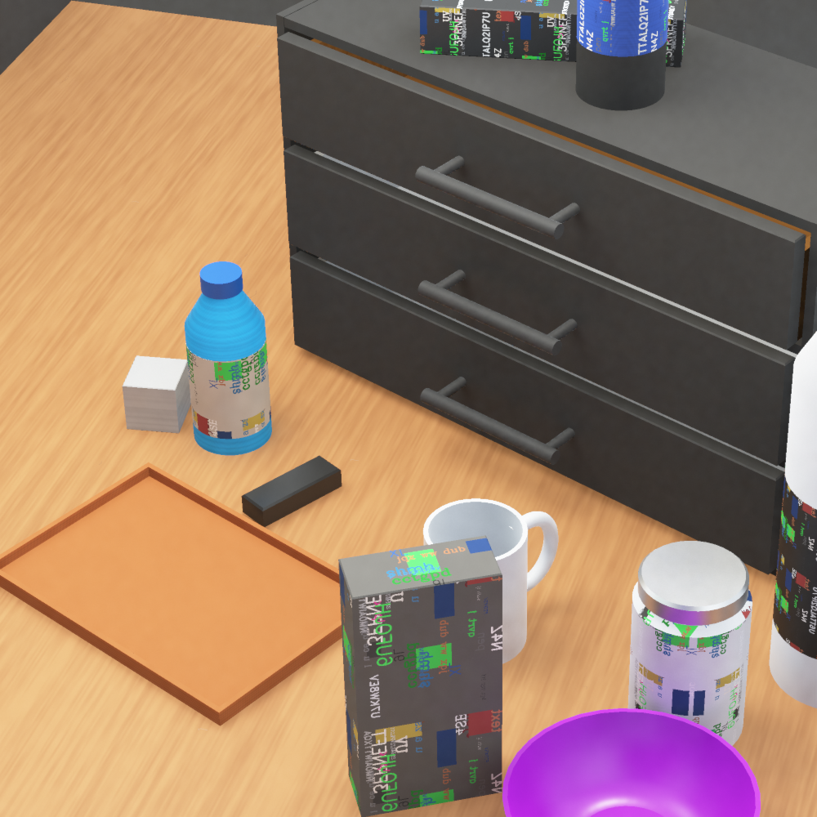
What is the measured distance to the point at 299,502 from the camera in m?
1.760

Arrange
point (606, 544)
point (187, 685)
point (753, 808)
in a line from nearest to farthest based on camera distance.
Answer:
point (753, 808)
point (187, 685)
point (606, 544)

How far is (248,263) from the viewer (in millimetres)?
2037

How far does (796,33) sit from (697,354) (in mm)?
2643

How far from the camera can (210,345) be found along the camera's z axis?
5.792 ft

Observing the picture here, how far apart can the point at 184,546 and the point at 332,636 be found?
0.486 feet

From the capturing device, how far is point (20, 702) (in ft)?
5.266

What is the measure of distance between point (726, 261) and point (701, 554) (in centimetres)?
19.3

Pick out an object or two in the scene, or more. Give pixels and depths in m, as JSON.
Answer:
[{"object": "block", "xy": [292, 491], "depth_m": 1.754}, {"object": "bottle", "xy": [227, 365], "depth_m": 1.774}]

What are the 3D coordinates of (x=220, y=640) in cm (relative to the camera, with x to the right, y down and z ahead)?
(-12.4, 15.4, 164.6)

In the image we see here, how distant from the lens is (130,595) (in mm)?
1686

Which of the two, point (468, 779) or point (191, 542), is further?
point (191, 542)

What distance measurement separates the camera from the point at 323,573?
1700mm

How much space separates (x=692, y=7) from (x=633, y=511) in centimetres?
262.5

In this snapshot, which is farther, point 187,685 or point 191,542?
point 191,542

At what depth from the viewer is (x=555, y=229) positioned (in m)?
1.616

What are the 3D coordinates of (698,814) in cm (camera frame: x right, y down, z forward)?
(17.5, 24.5, 149.6)

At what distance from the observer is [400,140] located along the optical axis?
5.675 feet
